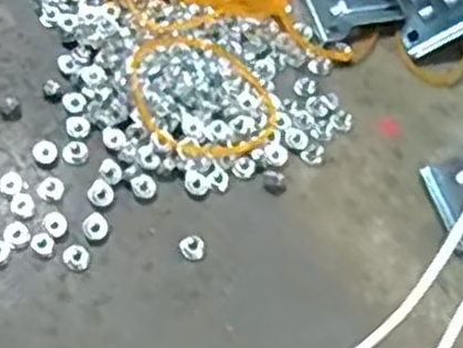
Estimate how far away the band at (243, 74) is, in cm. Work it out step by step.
Opposite edges: (130, 98), (272, 98)
True size: about 5.7 cm
Size in the image = 272 - 130 = 142 px
Focal length: about 820 px
Depth = focal length * true size / size in the image = 820 * 5.7 / 142 = 32.9 cm
